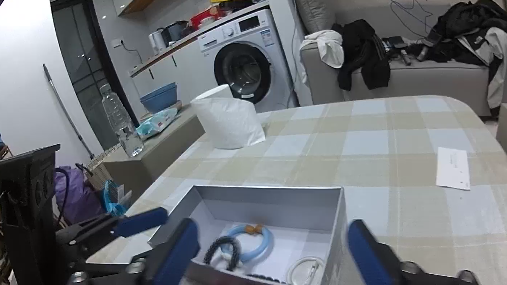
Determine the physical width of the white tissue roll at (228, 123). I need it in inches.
5.0 inches, roughly.
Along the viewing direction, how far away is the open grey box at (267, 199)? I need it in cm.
22.8 centimetres from the camera.
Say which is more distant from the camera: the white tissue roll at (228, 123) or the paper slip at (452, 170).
The white tissue roll is deeper.
